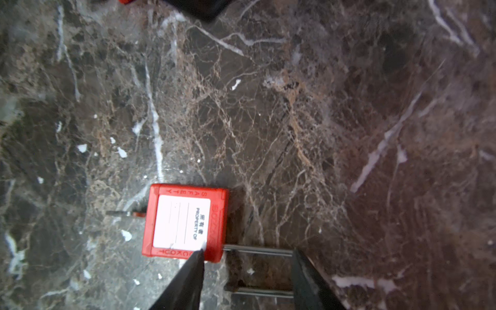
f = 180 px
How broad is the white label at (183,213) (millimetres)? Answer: 31 mm
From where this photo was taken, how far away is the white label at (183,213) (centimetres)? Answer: 10.2 cm
